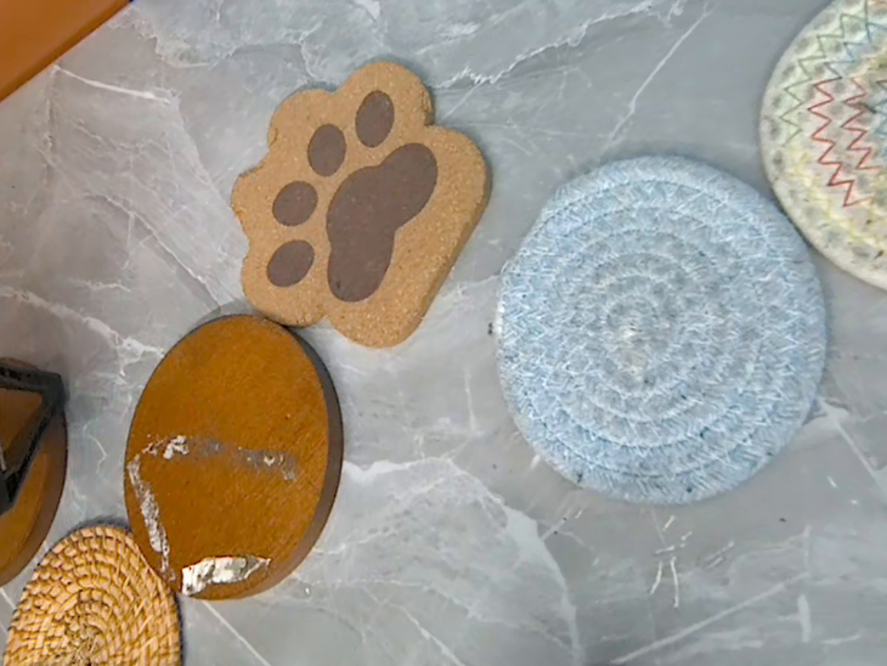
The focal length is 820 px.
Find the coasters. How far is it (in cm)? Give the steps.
Pixel: (661, 333)
Opposite edges: (565, 478), (757, 190)
Span in pixels = √((757 − 565)² + (478 − 190)²) = 346 px
Physical span ≈ 10.7 cm
Distance from the camera = focal length × physical span / span in pixels = 820 × 10.7 / 346 = 25.4 cm
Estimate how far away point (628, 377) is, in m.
0.267
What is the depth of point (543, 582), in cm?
26.9
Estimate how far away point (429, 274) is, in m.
0.320
